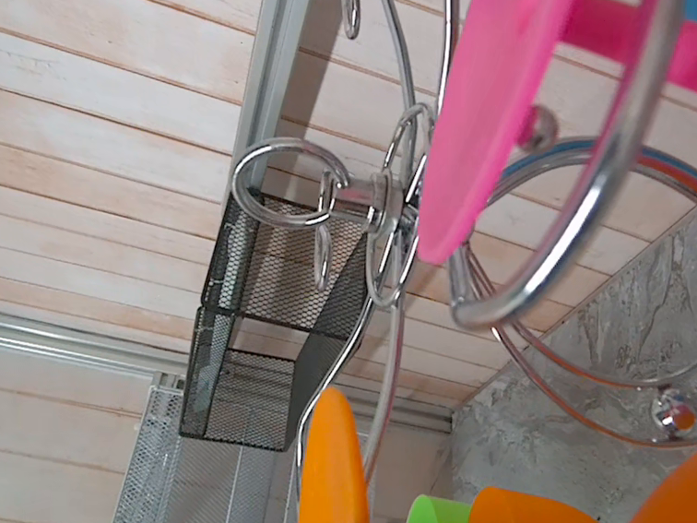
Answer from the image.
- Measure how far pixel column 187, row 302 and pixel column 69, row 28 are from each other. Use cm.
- About 39.1 cm.
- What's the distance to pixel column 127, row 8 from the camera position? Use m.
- About 0.464 m from the camera.
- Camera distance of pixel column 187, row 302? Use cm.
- 80.9 cm from the camera.
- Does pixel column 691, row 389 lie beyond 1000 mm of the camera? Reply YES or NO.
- NO
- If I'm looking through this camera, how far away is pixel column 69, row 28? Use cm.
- The depth is 48.7 cm.
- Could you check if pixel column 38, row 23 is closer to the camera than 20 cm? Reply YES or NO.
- NO
